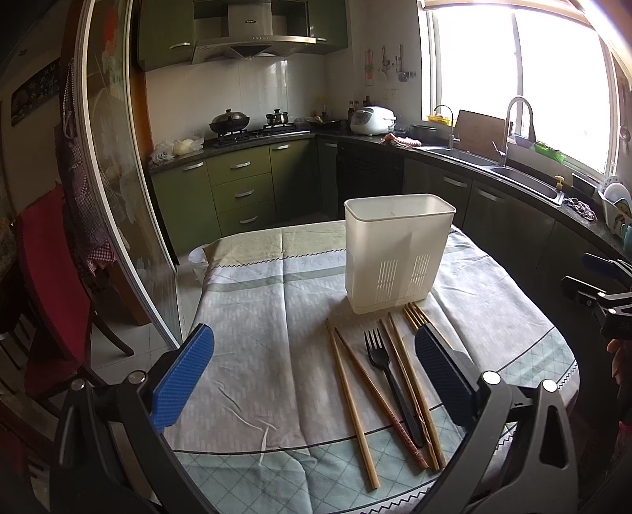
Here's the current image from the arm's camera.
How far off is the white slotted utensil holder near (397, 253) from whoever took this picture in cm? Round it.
29
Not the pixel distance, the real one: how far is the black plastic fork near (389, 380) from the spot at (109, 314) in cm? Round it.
187
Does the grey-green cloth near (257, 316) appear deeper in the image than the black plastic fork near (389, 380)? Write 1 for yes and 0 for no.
1
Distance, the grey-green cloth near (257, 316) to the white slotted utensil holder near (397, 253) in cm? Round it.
22
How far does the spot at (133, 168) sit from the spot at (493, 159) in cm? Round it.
202
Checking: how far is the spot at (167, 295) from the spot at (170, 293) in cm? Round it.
12
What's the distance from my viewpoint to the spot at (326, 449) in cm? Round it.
20
